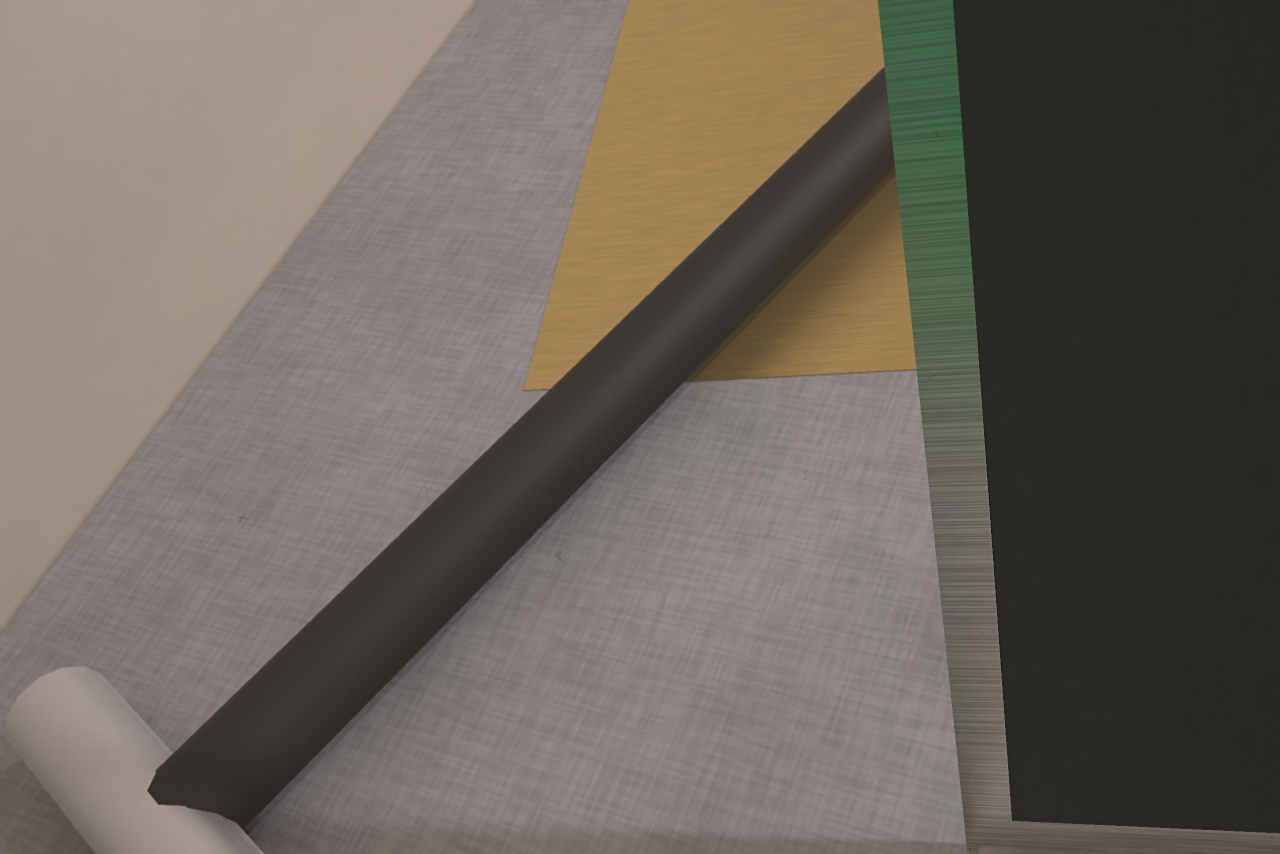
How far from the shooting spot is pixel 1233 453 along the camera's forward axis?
18.8 centimetres

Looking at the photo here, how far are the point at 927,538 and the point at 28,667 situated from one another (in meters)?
0.25

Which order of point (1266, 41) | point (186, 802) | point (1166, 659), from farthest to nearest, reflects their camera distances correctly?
point (186, 802) → point (1166, 659) → point (1266, 41)

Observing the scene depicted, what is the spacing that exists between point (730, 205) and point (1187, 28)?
262 millimetres

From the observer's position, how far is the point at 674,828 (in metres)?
0.29

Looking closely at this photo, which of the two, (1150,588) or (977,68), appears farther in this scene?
(1150,588)

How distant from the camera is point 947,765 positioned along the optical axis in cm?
27.9

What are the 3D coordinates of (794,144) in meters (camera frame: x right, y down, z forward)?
(0.051, -0.092, 0.424)

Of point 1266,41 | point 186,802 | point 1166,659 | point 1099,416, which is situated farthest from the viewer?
point 186,802

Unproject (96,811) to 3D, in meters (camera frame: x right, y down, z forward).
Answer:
(-0.125, 0.088, 0.298)

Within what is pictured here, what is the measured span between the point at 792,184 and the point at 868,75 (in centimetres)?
8.7

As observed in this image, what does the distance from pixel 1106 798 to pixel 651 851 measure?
3.87 inches

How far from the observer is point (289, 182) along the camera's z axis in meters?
0.55

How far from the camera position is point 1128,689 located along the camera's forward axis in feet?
0.72

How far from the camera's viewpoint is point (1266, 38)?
0.502ft

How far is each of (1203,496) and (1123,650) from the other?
0.114ft

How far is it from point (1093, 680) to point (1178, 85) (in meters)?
0.11

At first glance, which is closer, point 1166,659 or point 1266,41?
point 1266,41

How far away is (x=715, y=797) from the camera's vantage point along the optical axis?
0.946 ft

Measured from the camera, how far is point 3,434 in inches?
17.44

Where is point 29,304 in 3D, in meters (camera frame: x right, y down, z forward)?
(-0.209, -0.042, 0.444)

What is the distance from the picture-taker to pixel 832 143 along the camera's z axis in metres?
0.38
